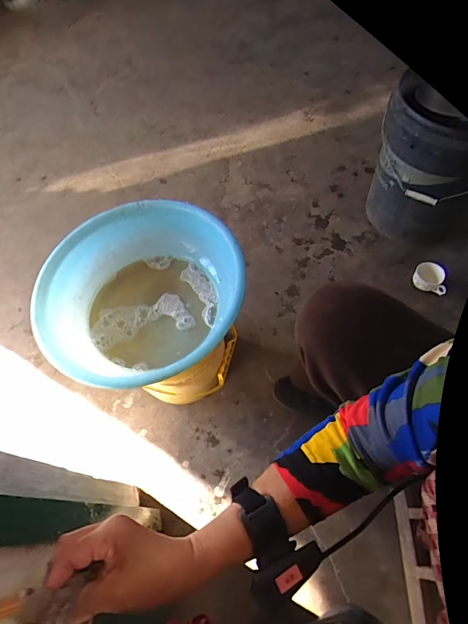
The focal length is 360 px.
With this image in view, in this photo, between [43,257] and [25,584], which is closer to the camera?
[25,584]

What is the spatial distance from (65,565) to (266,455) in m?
0.536

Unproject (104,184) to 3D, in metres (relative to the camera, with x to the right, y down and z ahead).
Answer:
(-0.456, -0.448, 1.276)

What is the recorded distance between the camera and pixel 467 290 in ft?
3.203

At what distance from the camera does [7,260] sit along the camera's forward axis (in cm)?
112.7

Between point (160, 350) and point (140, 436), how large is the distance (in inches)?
11.67

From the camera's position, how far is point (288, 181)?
3.900 ft

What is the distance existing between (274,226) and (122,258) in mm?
515

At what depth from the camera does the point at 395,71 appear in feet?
4.432

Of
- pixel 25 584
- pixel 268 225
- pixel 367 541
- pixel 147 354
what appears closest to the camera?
pixel 25 584

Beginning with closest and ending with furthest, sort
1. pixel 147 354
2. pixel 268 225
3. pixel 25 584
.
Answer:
pixel 25 584
pixel 147 354
pixel 268 225

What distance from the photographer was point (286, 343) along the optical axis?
0.918 m

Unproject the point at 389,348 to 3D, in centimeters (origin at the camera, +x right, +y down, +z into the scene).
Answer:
(18.9, 4.5, 44.1)

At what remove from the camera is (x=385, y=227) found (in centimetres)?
102.2

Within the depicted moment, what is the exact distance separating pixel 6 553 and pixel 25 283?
0.926 metres

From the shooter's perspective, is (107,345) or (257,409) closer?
(107,345)

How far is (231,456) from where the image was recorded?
798 millimetres

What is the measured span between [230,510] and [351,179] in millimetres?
1095

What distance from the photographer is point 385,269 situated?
0.996 meters

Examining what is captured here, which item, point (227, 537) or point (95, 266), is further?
point (95, 266)

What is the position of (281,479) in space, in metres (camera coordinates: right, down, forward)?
(0.046, 0.164, 0.356)

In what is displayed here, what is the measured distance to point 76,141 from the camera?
1.452 metres

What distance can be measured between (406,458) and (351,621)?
48.5cm
